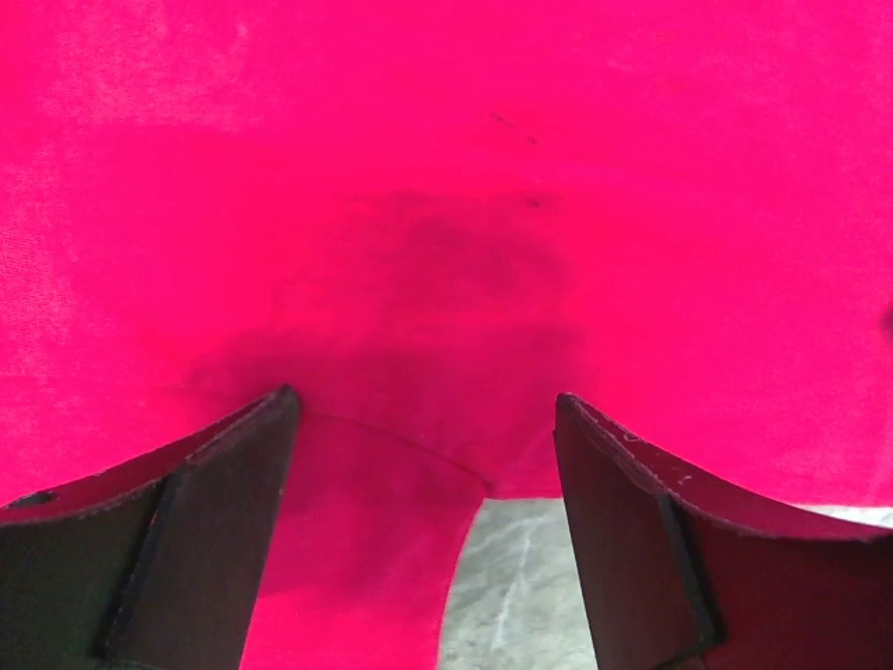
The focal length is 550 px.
Sideways adjustment for the red cloth at [447, 210], in mm? Return JSON. Count right as positive.
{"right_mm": 6}
After a 55 mm push forward along its pointing axis, is the end effector still shy of the red cloth at [447, 210]? Return JSON.
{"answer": false}
